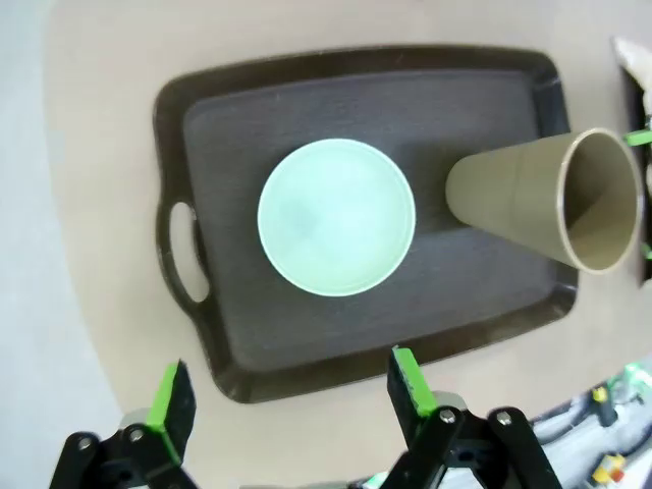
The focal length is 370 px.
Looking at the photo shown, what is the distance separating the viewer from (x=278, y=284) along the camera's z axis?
32.3 cm

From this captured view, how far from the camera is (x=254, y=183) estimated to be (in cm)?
30.5

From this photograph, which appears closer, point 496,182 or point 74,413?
point 496,182

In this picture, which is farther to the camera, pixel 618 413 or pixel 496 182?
pixel 618 413

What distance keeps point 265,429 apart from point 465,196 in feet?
0.976

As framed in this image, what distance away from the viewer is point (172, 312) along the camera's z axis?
319mm

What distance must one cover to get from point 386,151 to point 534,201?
0.503ft

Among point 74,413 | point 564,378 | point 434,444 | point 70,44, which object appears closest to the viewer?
point 434,444

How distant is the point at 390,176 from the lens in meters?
0.270

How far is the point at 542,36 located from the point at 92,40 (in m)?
0.471

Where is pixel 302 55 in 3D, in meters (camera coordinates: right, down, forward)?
(-0.013, -0.156, 0.266)

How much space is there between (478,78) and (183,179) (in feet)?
0.949

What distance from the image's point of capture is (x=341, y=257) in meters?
0.298

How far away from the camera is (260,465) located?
0.362 metres

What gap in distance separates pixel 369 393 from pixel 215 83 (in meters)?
0.326

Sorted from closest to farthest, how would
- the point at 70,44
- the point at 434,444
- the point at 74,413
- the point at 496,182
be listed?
the point at 434,444
the point at 496,182
the point at 70,44
the point at 74,413

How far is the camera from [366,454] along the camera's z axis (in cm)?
37.5

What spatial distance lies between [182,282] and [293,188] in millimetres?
124

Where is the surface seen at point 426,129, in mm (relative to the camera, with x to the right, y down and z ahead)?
(98, -110, 313)

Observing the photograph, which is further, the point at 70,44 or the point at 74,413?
the point at 74,413

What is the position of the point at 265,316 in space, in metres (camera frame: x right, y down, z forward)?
(-0.047, 0.058, 0.327)

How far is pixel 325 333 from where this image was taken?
336mm

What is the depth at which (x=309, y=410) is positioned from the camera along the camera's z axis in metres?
0.355
